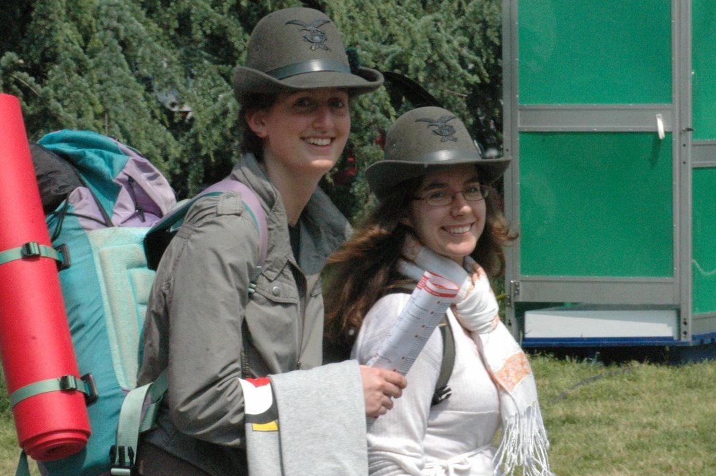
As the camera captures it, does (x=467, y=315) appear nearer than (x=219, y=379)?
No

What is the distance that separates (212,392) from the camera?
3.97 metres

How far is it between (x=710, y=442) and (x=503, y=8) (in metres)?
4.68

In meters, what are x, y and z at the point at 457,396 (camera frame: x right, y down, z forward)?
(0.20, 0.31, 4.81)

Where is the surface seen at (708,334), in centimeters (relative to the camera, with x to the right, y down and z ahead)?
(231, 63, 1610)

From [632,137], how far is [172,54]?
10.5ft

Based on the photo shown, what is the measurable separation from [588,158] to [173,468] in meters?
12.0

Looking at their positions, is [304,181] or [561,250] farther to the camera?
[561,250]

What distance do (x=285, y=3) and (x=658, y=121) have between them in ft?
8.34

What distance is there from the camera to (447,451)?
480 cm

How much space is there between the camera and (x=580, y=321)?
53.1 feet

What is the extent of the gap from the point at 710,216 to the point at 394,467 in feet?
39.0

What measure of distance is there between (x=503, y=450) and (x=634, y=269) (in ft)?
36.1

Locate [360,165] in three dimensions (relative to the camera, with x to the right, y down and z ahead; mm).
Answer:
(17, -451, 15239)

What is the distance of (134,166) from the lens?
4.79m

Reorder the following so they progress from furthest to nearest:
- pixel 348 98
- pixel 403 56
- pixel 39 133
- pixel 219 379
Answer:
pixel 403 56, pixel 39 133, pixel 348 98, pixel 219 379

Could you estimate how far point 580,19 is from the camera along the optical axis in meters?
15.9

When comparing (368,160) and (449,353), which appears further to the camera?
(368,160)

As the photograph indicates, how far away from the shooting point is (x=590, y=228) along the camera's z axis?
1612 cm

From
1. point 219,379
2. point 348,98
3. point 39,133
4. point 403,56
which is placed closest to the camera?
point 219,379

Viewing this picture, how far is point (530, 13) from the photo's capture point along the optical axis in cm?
1599

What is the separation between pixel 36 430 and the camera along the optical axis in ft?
13.2

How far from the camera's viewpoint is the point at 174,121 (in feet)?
50.8
